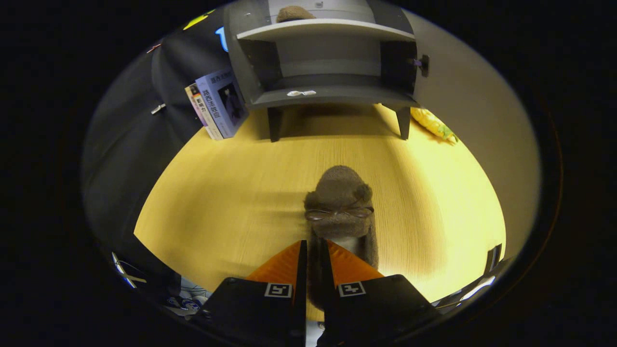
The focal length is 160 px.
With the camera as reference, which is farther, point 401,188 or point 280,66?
point 280,66

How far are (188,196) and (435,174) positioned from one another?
57.6 centimetres

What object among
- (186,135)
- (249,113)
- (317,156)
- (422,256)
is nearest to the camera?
(422,256)

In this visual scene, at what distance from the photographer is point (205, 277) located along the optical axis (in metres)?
0.18

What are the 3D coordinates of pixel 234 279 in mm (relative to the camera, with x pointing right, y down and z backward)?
(-45, 67, -66)

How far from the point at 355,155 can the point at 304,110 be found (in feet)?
0.89

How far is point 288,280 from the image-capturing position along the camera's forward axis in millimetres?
79

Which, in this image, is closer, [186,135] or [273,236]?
[273,236]

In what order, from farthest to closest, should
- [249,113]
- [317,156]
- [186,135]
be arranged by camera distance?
1. [186,135]
2. [249,113]
3. [317,156]

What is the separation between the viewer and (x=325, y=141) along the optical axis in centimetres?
35.2

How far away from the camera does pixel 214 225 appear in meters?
0.25

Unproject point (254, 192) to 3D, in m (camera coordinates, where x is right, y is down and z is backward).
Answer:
(-0.112, 0.027, -0.290)

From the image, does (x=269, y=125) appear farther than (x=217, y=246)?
Yes

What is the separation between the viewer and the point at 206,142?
0.44 metres

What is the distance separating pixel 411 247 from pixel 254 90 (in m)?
0.46

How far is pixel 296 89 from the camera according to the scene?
0.30 m

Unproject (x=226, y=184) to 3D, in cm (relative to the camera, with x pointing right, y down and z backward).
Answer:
(-18.6, 1.2, -30.9)

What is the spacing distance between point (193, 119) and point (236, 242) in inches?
34.88

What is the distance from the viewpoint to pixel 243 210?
26.7cm

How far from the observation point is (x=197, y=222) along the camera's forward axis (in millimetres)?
258

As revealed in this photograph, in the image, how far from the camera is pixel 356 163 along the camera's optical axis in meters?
0.30

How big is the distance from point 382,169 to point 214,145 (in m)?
0.47

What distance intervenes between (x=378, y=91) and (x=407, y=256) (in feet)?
1.16
